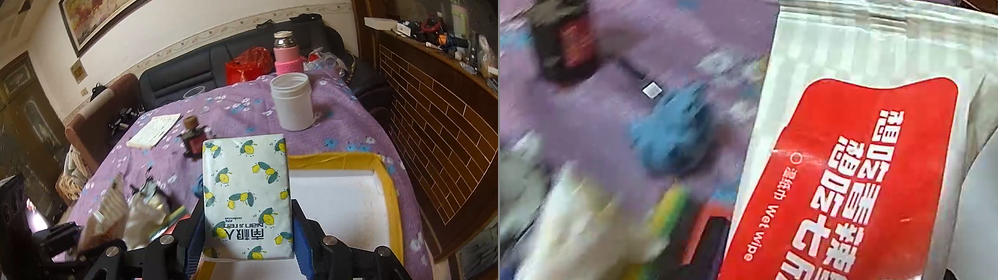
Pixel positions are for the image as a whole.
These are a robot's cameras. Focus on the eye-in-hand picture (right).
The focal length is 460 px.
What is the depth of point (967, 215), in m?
0.293
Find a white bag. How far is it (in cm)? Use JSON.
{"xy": [562, 264], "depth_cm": 15.1}
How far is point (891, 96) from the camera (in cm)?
9.3
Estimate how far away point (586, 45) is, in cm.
32.7
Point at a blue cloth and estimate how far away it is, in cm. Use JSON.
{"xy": [674, 130], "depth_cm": 26.9}
